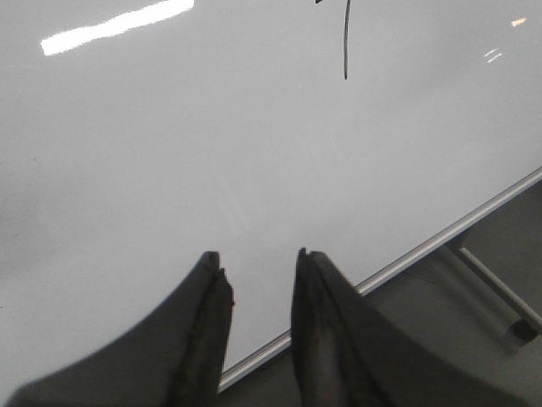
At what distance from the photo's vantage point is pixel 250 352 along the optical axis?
46.5 centimetres

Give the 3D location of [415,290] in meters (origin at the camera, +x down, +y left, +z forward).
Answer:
(0.245, -0.410, 1.291)

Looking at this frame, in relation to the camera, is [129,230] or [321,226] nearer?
[129,230]

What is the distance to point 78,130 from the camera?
0.34 metres

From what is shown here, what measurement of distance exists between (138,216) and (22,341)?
130 mm

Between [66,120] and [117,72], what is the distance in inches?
2.04

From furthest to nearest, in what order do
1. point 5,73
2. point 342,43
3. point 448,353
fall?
1. point 448,353
2. point 342,43
3. point 5,73

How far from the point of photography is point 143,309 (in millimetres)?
401

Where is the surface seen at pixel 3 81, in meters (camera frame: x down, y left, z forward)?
(-0.084, 0.186, 0.306)

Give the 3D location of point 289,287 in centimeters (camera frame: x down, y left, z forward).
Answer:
(8.7, -1.9, 46.6)

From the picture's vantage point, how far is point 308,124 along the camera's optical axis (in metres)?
0.43

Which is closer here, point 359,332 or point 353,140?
point 359,332

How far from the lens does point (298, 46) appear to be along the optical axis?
402mm

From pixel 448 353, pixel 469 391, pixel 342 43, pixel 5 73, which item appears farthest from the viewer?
pixel 448 353

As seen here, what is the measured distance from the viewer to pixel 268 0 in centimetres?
37.7

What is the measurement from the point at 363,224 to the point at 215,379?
1.330 feet

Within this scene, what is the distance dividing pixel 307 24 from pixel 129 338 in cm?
37.4

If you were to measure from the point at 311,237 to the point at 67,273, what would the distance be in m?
0.23

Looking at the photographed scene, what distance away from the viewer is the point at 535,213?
4.671 ft

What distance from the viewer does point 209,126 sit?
15.15 inches

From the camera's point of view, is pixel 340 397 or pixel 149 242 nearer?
pixel 340 397

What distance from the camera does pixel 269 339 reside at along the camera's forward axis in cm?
47.2

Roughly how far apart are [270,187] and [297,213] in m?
0.04
